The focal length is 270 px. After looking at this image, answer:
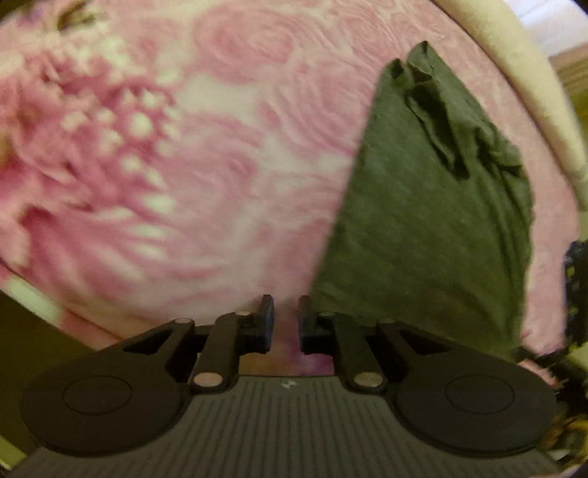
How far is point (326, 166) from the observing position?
0.210 m

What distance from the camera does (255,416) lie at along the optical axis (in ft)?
0.157

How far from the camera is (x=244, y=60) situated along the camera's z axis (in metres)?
0.198

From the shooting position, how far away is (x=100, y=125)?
148 mm

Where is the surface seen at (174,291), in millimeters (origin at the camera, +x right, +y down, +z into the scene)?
(-69, 38, 156)

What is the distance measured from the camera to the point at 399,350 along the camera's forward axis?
71 mm

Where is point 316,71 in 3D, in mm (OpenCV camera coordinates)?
(28, -148, 225)

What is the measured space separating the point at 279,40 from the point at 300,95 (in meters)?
0.069

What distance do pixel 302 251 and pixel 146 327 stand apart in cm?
11.7

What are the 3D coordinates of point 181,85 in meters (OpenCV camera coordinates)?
(-0.080, -0.109, 0.175)

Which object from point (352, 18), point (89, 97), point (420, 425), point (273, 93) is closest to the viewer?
point (420, 425)

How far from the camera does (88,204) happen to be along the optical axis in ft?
0.462

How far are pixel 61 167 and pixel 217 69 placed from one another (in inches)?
5.51

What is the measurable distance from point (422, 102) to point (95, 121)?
314mm

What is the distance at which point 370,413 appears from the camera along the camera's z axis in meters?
0.047

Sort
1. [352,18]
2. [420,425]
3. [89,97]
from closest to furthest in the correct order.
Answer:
[420,425]
[89,97]
[352,18]

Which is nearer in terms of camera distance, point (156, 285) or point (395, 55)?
point (156, 285)

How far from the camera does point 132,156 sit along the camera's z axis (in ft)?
0.511

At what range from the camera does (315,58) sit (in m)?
0.229

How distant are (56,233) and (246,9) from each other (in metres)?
0.265

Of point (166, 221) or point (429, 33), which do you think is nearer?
point (166, 221)

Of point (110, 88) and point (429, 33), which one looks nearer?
point (110, 88)

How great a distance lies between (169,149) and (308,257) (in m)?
0.122
